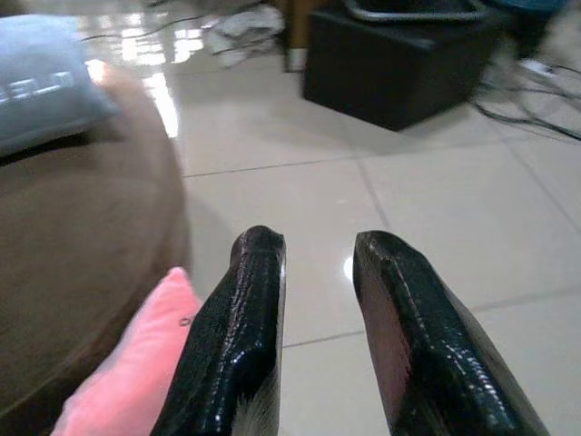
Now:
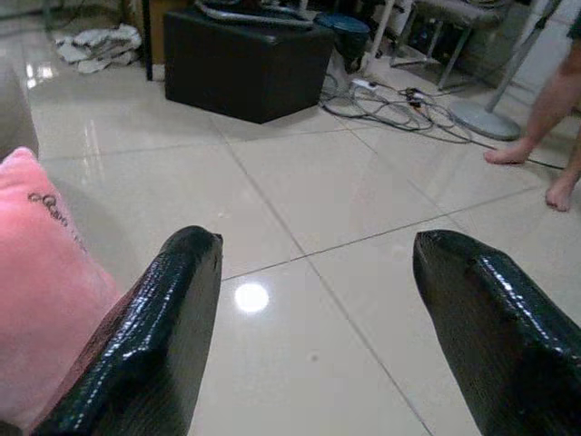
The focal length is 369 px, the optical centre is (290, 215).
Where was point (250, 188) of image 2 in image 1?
[377, 222]
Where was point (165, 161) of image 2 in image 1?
[295, 181]
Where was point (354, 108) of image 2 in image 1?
[518, 107]
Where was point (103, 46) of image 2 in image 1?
[246, 36]
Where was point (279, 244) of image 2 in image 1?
hidden
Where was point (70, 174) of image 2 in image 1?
[209, 194]
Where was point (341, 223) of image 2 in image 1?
[476, 280]
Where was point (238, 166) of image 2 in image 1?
[367, 192]
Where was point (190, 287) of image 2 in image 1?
on the gripper
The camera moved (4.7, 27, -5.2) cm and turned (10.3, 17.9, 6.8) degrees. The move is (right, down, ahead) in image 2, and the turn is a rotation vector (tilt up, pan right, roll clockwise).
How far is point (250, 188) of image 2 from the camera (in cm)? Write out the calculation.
Match in image 1: (377, 222)
Lens distortion: small
Without the rotation = (377, 222) rotated by (-10.3, -17.9, -6.8) degrees = (265, 285)
Parallax in y = 285 - 188 = 97 px
Pixels from centre = 285 - 215 = 70 px
Depth = (focal length * move down - pixels from centre * move ahead) / parallax = (369 * 27 - 70 * (-5.2)) / 97 = (9963 - (-364)) / 97 = 10327 / 97 = 106.5 cm
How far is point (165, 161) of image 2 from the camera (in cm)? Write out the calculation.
Match in image 1: (295, 181)
Lens distortion: small
Without the rotation = (295, 181) rotated by (-10.3, -17.9, -6.8) degrees = (176, 255)
Parallax in y = 255 - 161 = 94 px
Pixels from centre = 255 - 215 = 40 px
Depth = (focal length * move down - pixels from centre * move ahead) / parallax = (369 * 27 - 40 * (-5.2)) / 94 = (9963 - (-208)) / 94 = 10171 / 94 = 108.2 cm
